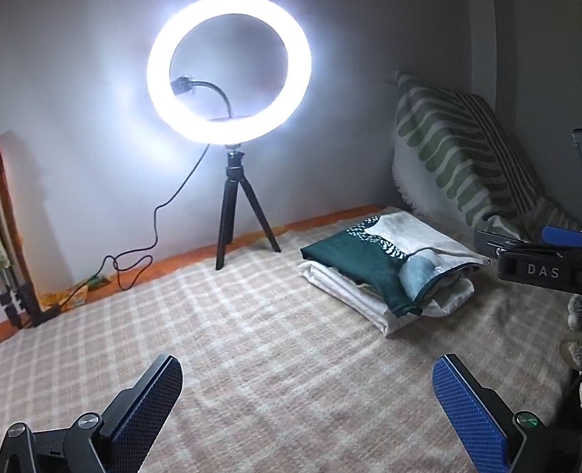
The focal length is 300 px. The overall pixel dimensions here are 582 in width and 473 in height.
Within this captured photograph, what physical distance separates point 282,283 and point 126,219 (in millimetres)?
302

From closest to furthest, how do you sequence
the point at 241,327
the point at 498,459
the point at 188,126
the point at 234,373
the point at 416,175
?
the point at 498,459
the point at 234,373
the point at 241,327
the point at 188,126
the point at 416,175

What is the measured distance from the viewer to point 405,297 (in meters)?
0.30

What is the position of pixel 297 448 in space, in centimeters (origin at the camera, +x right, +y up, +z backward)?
(0.3, -17.2, -20.1)

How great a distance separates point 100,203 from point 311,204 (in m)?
0.45

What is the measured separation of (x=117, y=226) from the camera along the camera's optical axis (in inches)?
18.74

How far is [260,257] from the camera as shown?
1.717ft

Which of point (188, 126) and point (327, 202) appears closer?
point (188, 126)

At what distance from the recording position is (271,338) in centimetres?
33.2

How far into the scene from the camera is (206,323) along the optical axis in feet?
1.18

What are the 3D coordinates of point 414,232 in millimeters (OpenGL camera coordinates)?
(209, 10, -485)

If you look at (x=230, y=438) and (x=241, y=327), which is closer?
(x=230, y=438)

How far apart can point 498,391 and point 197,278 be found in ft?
1.48

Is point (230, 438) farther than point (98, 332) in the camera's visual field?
No

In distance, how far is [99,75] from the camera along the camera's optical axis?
366 mm

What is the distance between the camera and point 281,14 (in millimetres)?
344

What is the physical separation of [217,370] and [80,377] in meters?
0.18

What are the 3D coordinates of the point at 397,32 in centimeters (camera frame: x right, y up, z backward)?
(27.7, 57.3, -65.6)

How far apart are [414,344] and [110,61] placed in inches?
23.96

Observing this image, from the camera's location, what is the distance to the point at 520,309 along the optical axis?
0.34 meters

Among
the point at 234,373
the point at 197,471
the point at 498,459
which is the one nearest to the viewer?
the point at 498,459

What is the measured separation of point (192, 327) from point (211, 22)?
46.7 cm

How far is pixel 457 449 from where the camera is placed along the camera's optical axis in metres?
0.18
